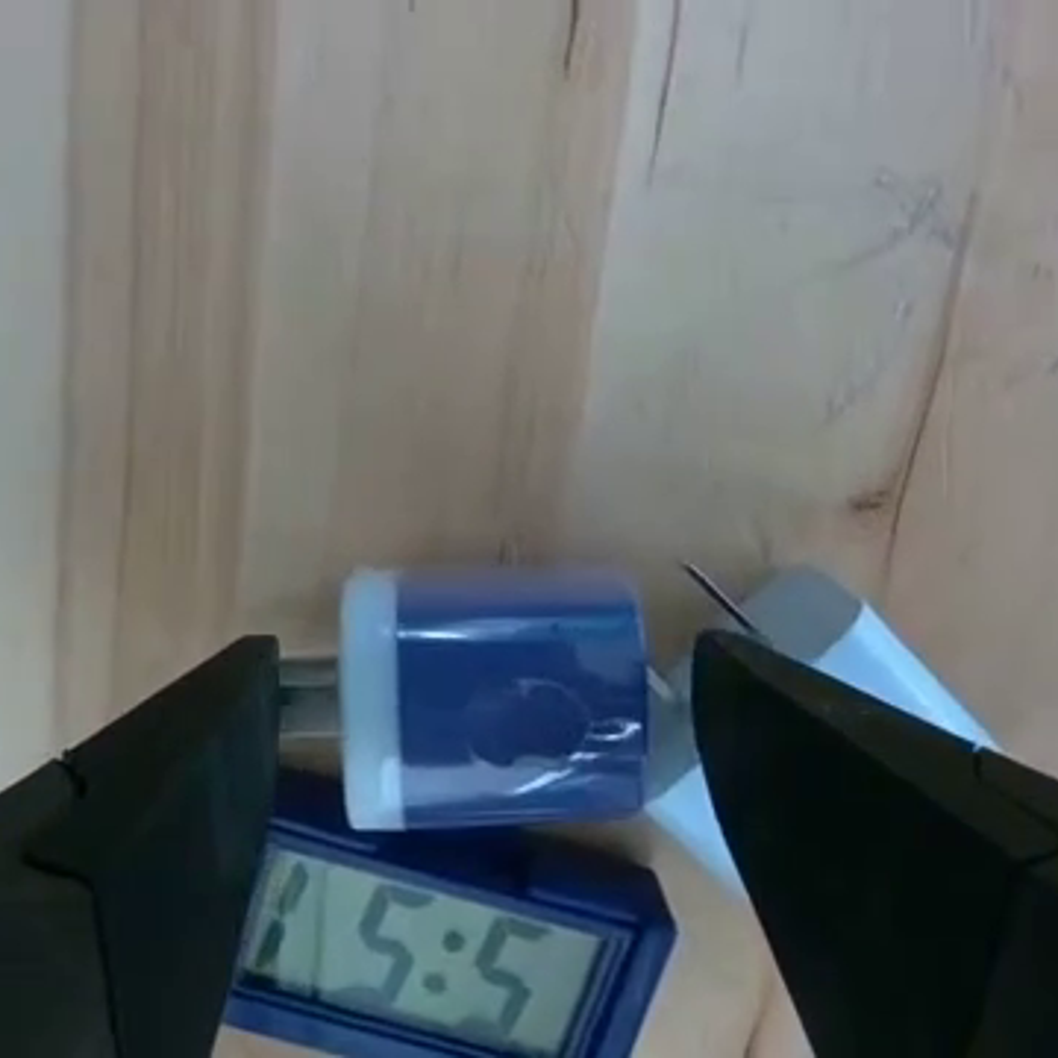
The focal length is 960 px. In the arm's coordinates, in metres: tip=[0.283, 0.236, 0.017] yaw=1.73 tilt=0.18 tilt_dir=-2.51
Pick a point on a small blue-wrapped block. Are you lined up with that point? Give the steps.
Small blue-wrapped block: pixel (495, 706)
Spot straight below the gripper: (507, 682)
Offset right in the picture: about -0.001 m
Offset up in the picture: about -0.002 m
Picture right, in the arm's axes = (cos(yaw), sin(yaw)) = (cos(1.73), sin(1.73)) = (-0.159, 0.987)
Picture up, in the arm's axes = (-sin(yaw), cos(yaw)) = (-0.987, -0.159)
Move = offset right * picture right + offset up * picture up = -0.001 * (-0.159, 0.987) + (-0.002) * (-0.987, -0.159) = (0.002, -0.001) m
Target = tip + move = (0.283, 0.236) + (0.002, -0.001) = (0.285, 0.235) m
Distance to move = sqrt(0.002^2 + (-0.001)^2) = 0.002 m
Lined up (within 0.02 m)? 0.002 < 0.02, so yes
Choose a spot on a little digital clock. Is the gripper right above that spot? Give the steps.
Little digital clock: pixel (421, 941)
Spot straight below the gripper: (507, 682)
Offset right in the picture: about -0.011 m
Offset up in the picture: about -0.041 m
Picture right, in the arm's axes = (cos(yaw), sin(yaw)) = (cos(1.73), sin(1.73)) = (-0.159, 0.987)
Picture up, in the arm's axes = (-sin(yaw), cos(yaw)) = (-0.987, -0.159)
Move = offset right * picture right + offset up * picture up = -0.011 * (-0.159, 0.987) + (-0.041) * (-0.987, -0.159) = (0.042, -0.004) m
Target = tip + move = (0.283, 0.236) + (0.042, -0.004) = (0.325, 0.232) m
Distance to move = sqrt(0.042^2 + (-0.004)^2) = 0.042 m
Lined up (within 0.02 m)? 0.042 >= 0.02, so no
